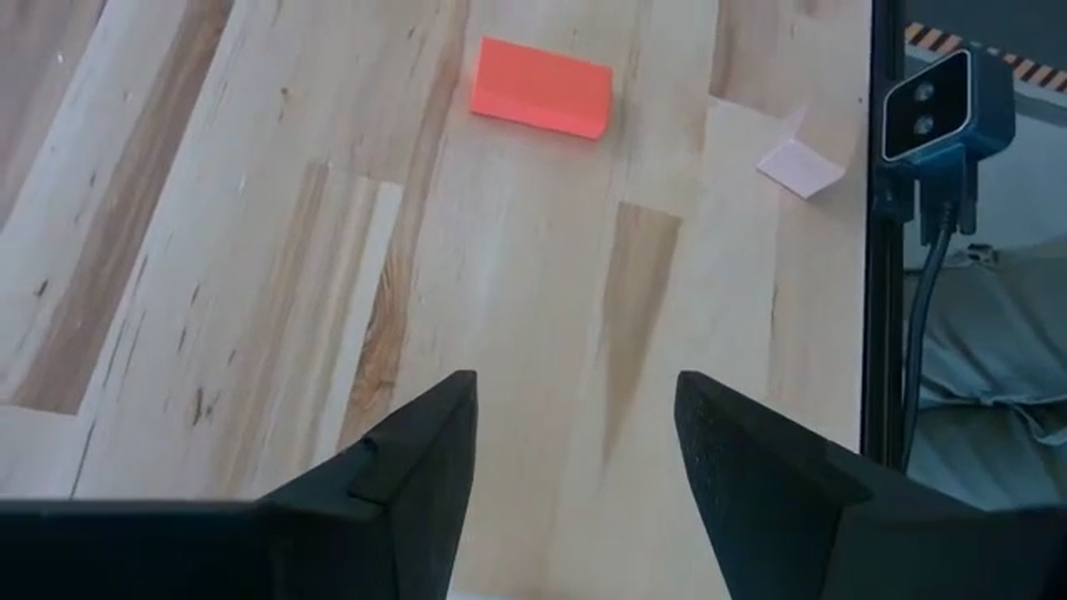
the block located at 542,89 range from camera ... 23.6 centimeters
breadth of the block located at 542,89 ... 3.3 centimeters
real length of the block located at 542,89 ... 6.0 centimeters
